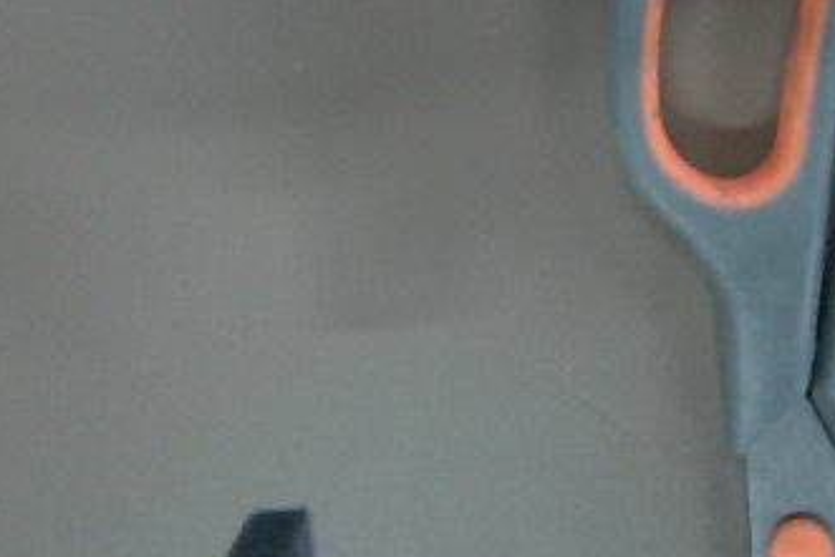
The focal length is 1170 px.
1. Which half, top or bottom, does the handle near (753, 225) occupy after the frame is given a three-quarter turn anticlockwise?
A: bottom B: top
A
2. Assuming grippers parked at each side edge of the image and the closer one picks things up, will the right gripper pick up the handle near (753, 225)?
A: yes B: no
A
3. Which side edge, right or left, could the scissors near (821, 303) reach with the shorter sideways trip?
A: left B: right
B
